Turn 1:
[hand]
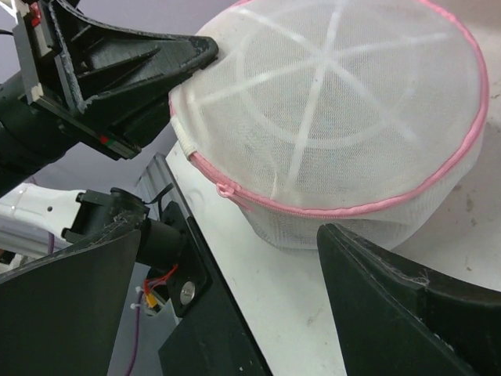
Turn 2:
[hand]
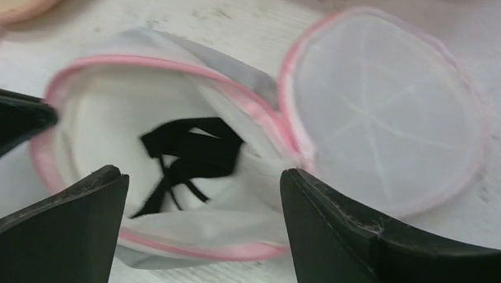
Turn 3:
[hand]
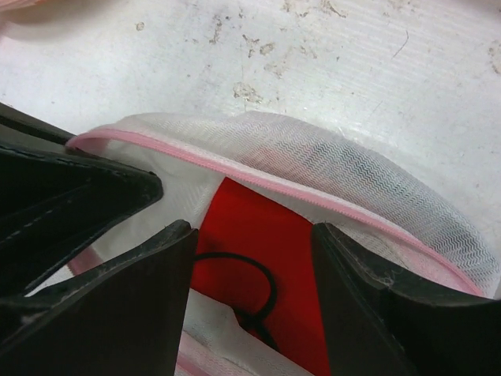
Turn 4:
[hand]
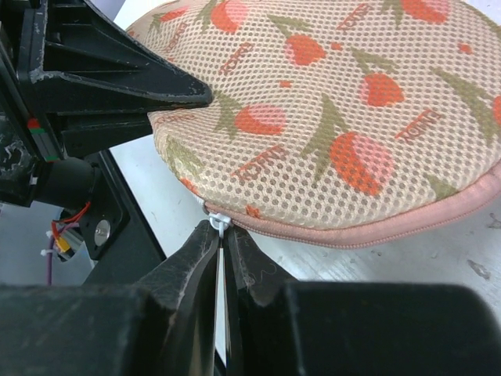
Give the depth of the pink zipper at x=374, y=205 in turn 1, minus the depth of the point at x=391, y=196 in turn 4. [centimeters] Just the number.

2.9

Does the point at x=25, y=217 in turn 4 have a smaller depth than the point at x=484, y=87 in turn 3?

No.

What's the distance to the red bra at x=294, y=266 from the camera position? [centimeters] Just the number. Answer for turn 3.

17.5

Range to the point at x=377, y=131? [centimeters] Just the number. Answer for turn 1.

16.8

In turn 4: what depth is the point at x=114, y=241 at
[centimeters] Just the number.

36.2

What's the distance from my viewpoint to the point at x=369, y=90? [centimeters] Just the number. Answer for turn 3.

20.5

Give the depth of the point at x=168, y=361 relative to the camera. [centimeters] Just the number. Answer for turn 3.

11.4

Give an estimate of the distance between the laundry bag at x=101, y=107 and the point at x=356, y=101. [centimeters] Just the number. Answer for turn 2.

18.9

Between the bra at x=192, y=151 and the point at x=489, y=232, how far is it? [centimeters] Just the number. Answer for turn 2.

21.2

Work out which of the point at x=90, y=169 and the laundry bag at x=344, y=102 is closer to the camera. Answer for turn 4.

laundry bag at x=344, y=102

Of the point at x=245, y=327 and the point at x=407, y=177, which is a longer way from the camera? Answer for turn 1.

point at x=245, y=327

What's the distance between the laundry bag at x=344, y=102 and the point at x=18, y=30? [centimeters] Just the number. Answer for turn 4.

15.7

